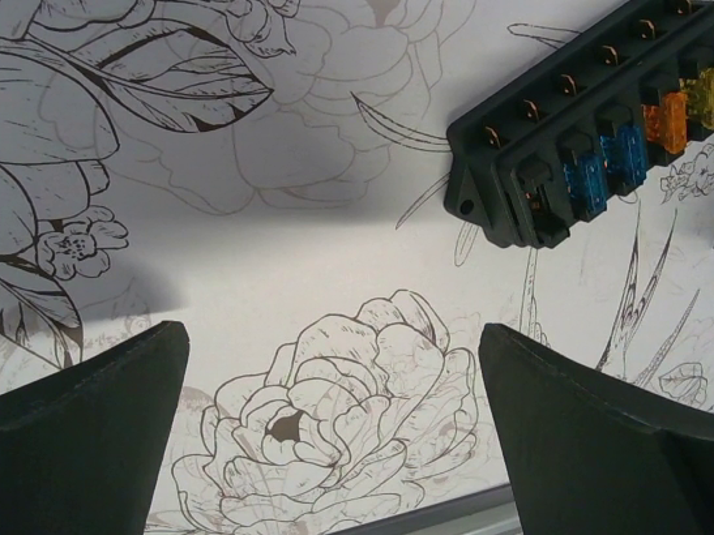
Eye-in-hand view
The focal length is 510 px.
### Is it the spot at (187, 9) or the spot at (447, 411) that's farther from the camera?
spot at (447, 411)

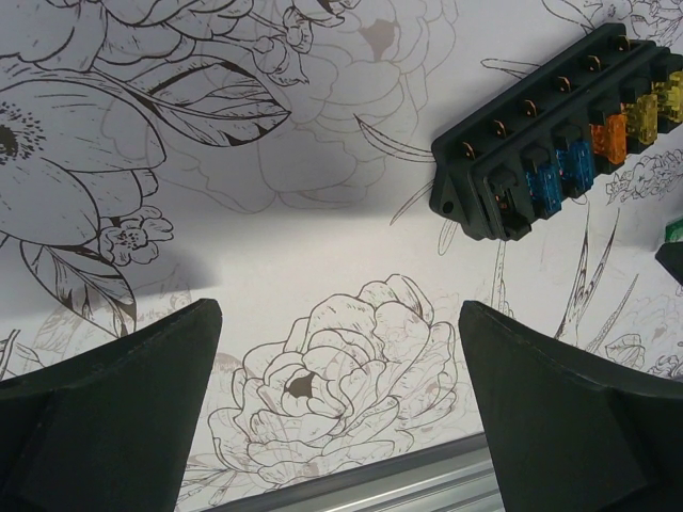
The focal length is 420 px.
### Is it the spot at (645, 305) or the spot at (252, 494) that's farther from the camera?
spot at (645, 305)

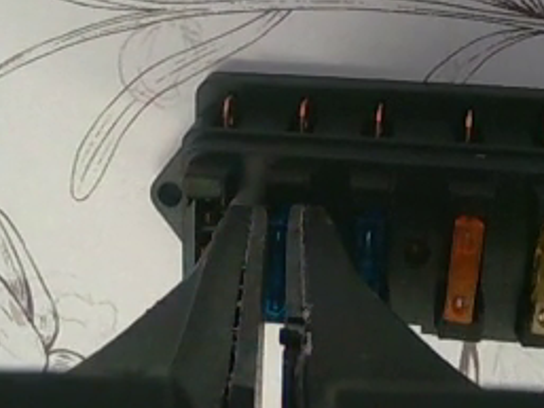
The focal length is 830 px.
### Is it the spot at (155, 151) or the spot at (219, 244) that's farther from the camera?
spot at (155, 151)

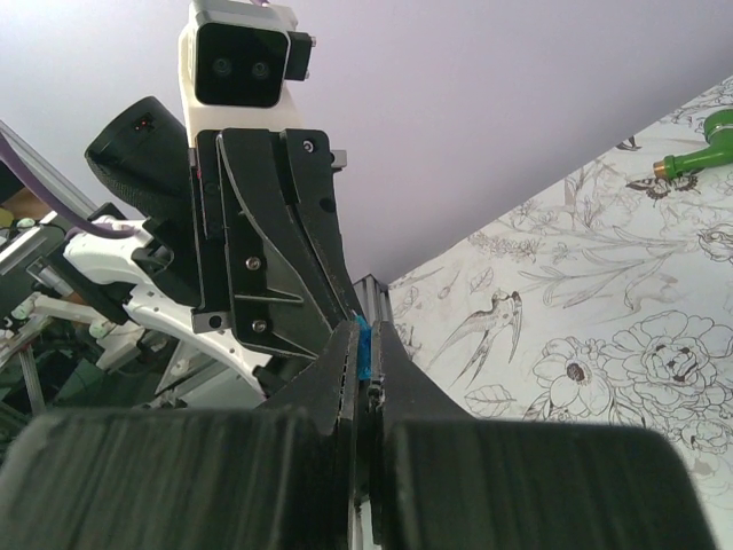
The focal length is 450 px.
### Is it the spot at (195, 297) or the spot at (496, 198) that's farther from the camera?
spot at (496, 198)

